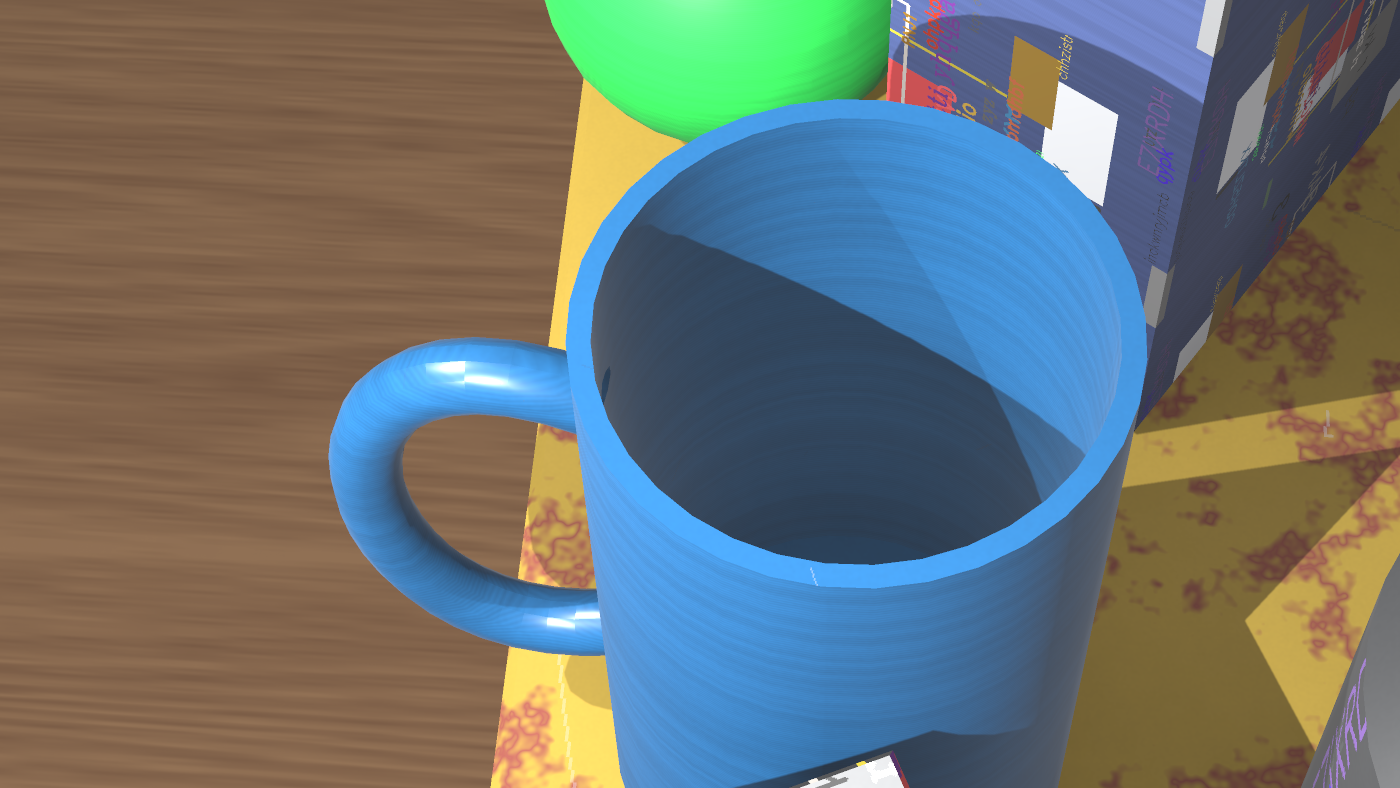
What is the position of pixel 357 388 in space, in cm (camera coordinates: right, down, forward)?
(-4.5, -0.1, 35.5)

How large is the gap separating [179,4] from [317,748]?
16.77 inches

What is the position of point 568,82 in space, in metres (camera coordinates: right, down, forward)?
(-0.066, -0.155, 1.358)

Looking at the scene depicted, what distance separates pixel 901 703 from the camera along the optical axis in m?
0.335

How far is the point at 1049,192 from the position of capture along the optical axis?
336mm

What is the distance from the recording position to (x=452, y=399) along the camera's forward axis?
344mm

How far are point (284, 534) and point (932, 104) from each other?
0.848m

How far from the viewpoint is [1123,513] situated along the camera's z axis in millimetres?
442

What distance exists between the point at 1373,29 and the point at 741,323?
12.7 cm

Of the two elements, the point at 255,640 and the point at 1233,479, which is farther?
the point at 255,640

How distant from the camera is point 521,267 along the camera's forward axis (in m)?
1.301

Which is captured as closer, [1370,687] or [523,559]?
[1370,687]

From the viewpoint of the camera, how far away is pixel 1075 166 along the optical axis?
0.404m

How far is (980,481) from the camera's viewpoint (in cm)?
40.5

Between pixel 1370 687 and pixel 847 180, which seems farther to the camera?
pixel 847 180

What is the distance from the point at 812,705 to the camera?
1.101ft

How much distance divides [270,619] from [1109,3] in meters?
0.884

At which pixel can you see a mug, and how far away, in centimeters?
(816,421), 40.6 centimeters
